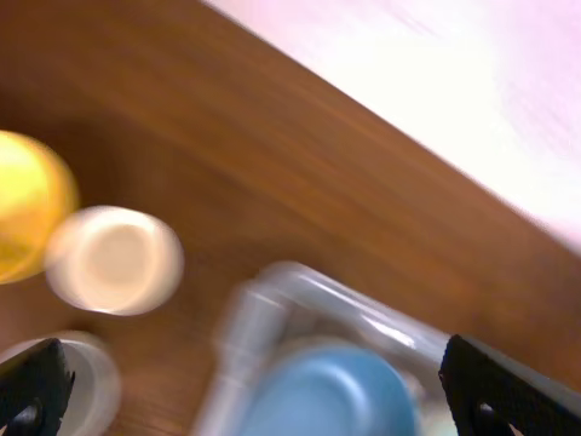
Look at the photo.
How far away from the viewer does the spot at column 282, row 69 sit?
0.427 metres.

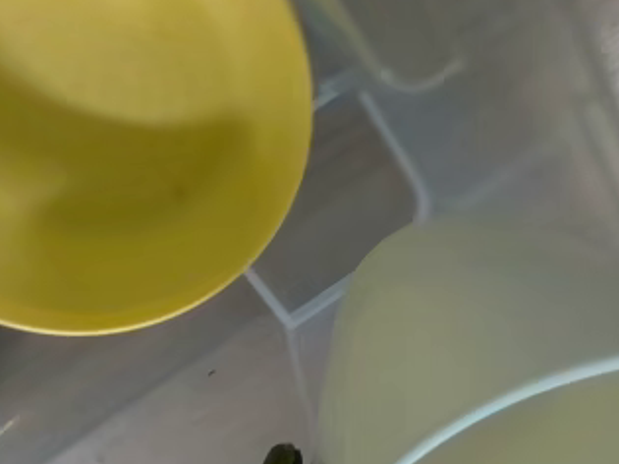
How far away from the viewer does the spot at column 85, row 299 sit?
0.192 metres.

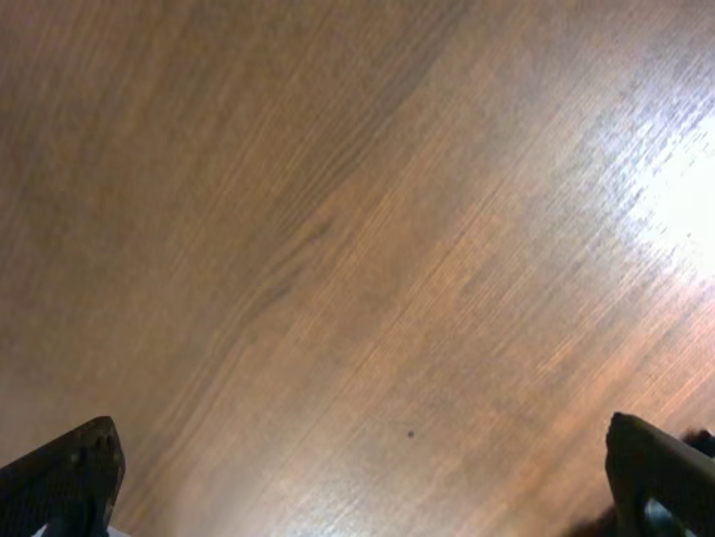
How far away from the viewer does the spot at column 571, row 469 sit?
0.373 metres.

